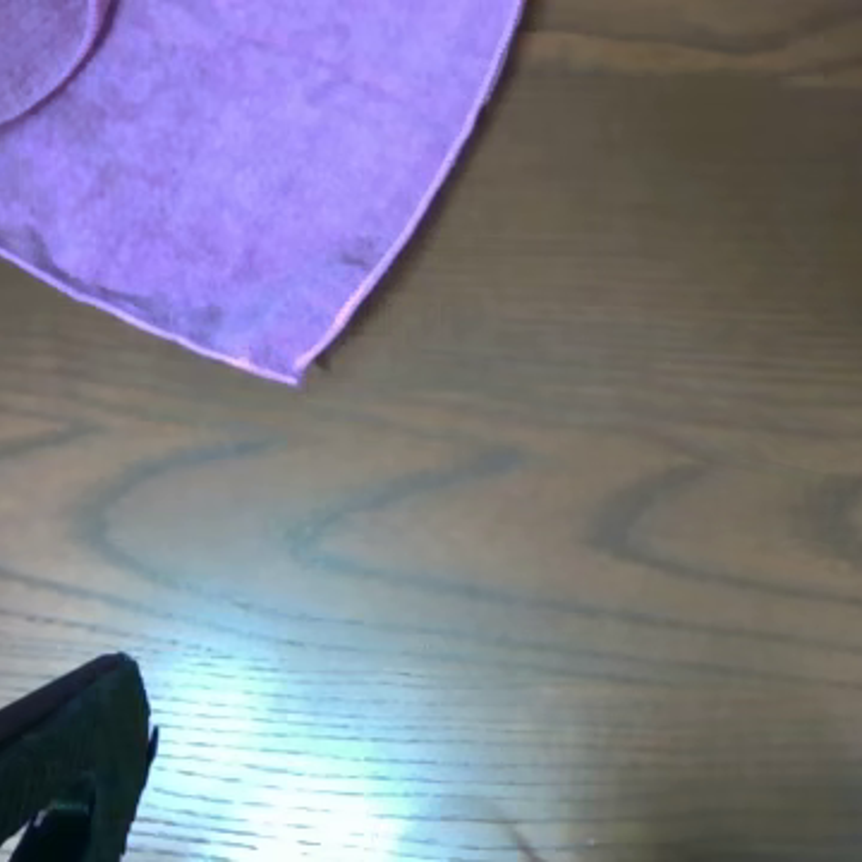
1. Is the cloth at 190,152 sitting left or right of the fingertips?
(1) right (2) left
(2) left
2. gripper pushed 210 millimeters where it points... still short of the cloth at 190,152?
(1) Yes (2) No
(1) Yes
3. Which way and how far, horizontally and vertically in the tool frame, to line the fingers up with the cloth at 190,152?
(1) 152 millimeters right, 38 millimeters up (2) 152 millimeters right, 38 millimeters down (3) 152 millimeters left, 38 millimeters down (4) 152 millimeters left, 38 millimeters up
(4) 152 millimeters left, 38 millimeters up
